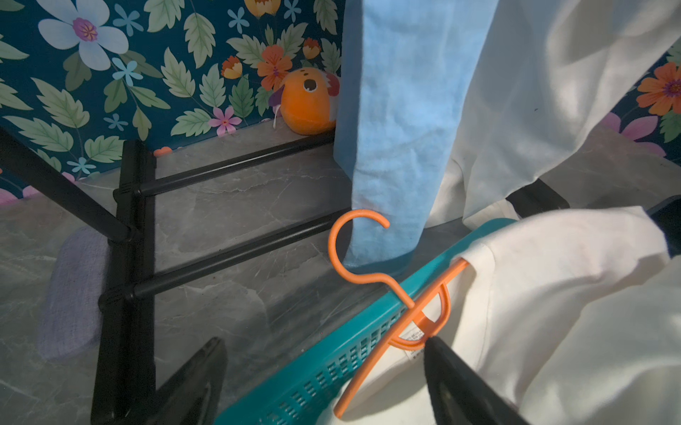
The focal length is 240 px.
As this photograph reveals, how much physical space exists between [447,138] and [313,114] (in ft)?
0.952

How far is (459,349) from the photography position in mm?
194

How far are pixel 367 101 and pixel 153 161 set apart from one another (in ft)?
1.471

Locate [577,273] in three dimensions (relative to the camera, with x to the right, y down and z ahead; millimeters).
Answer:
(200, 45, 191)

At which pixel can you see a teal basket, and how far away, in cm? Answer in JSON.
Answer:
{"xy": [331, 353], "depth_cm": 16.4}

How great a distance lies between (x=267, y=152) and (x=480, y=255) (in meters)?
0.347

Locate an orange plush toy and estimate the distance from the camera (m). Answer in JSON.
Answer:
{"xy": [309, 98], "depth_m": 0.387}

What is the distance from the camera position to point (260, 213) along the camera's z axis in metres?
0.368

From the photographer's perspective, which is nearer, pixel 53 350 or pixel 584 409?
pixel 584 409

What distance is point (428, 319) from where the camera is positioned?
0.621ft

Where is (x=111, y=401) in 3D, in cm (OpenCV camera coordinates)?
(-19.3, 15.6, 21.1)

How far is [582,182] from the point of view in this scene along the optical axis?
403mm

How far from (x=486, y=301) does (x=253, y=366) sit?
0.239 m

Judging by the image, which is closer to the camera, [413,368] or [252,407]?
[252,407]

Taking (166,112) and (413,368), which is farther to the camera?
(166,112)

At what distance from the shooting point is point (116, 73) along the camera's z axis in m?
0.357

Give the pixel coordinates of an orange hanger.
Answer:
(384, 341)

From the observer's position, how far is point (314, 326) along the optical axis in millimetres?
280

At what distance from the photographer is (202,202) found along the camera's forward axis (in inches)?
14.92

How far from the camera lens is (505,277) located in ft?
0.645
